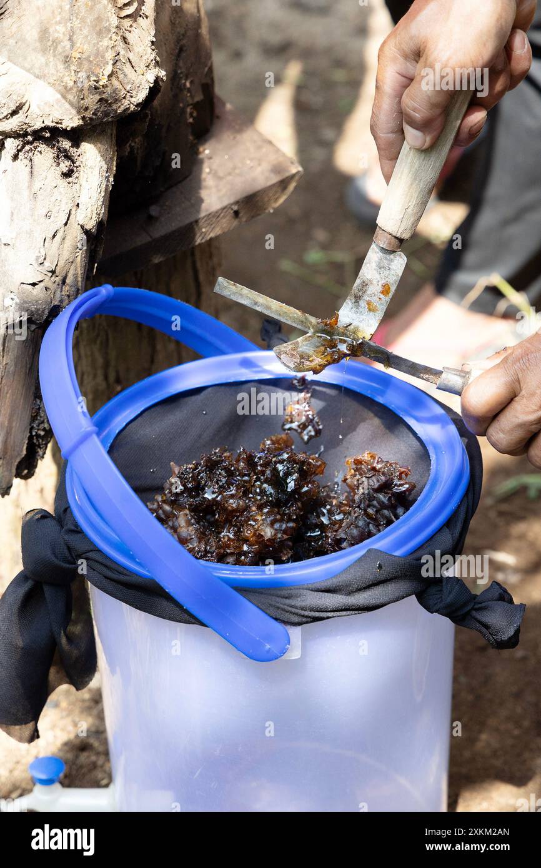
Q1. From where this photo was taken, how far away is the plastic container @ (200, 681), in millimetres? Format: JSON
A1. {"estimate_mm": 813}

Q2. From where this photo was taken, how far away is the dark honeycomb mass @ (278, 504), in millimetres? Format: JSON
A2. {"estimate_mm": 870}

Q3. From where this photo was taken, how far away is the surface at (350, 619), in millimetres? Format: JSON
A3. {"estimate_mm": 797}

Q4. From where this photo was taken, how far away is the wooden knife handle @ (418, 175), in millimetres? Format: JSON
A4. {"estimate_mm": 845}

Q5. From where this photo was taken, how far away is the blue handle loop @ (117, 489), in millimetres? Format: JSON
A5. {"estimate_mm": 744}

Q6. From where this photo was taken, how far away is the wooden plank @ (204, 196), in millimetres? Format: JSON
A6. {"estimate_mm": 1011}

